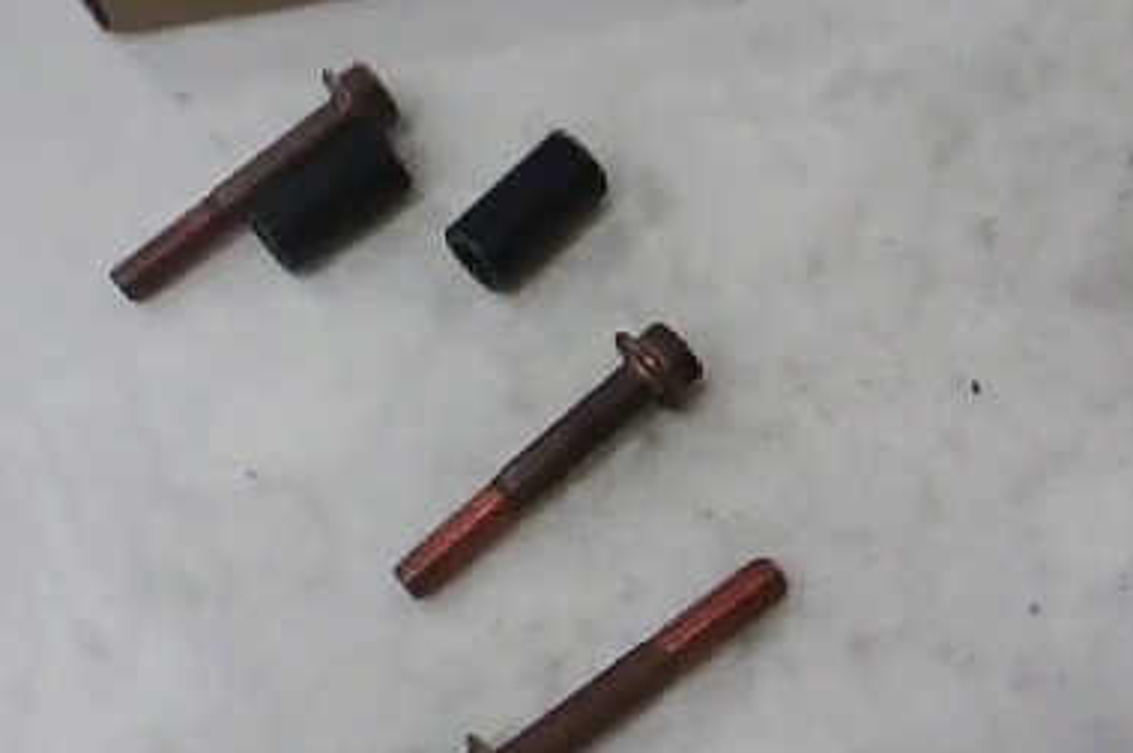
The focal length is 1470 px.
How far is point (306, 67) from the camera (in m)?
0.351
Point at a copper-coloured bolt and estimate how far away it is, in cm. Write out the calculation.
Pixel: (360, 94)
Opposite edges: (112, 275), (381, 85)
Apparent size = √((381 − 112)² + (275 − 85)²) = 329 px
True size ≈ 7.2 cm
Depth = focal length × true size ÷ apparent size = 1470 × 7.2 ÷ 329 = 32.2 cm
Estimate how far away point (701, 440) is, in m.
0.299
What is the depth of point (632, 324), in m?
0.312
